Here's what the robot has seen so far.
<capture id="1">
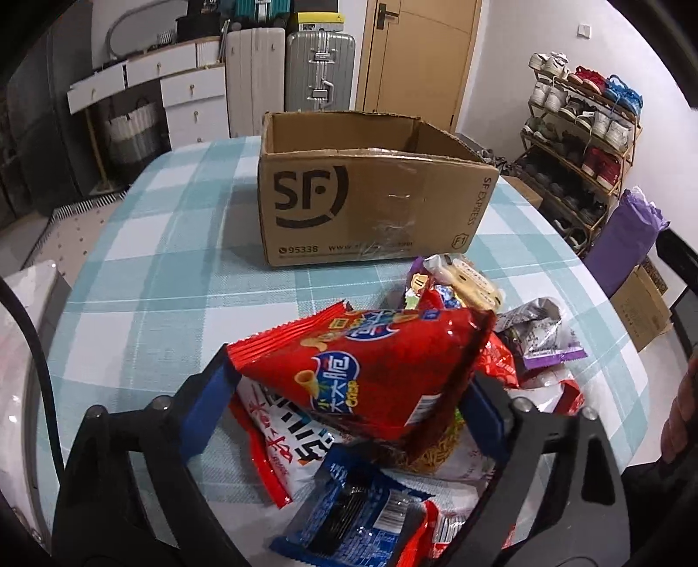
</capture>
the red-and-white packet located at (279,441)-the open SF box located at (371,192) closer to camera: the red-and-white packet
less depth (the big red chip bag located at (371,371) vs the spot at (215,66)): the big red chip bag located at (371,371)
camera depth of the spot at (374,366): 10.1 cm
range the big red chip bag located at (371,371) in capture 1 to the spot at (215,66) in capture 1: 162.3 cm
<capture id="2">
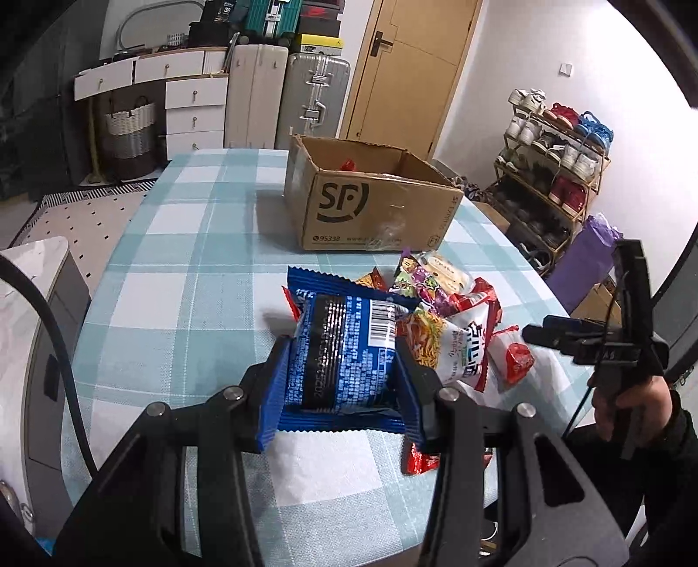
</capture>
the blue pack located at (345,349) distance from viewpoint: 11.6 cm
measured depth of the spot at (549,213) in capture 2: 138.7 cm
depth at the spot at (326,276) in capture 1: 25.6 cm
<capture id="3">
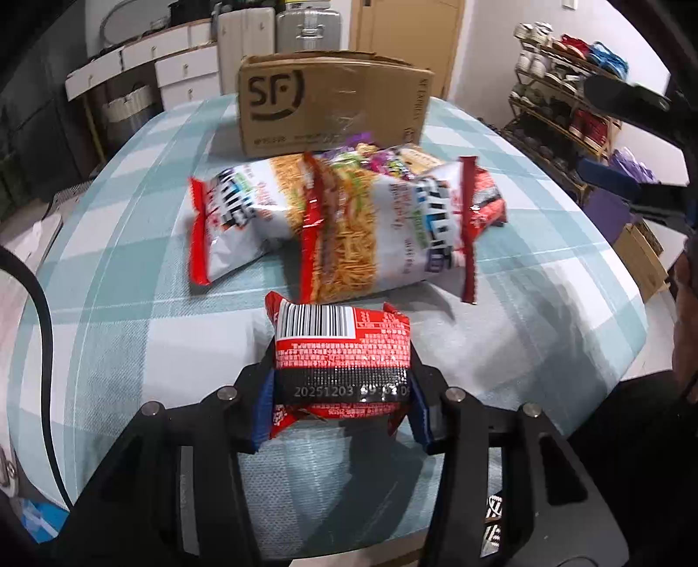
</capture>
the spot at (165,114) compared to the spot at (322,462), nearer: the spot at (322,462)
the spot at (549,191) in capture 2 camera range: 127.6 cm
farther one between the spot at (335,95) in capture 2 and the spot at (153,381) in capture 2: the spot at (335,95) in capture 2
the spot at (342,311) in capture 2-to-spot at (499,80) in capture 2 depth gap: 149.8 cm
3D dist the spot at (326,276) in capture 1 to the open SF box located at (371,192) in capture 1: 9.3 cm
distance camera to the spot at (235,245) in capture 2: 33.6 cm
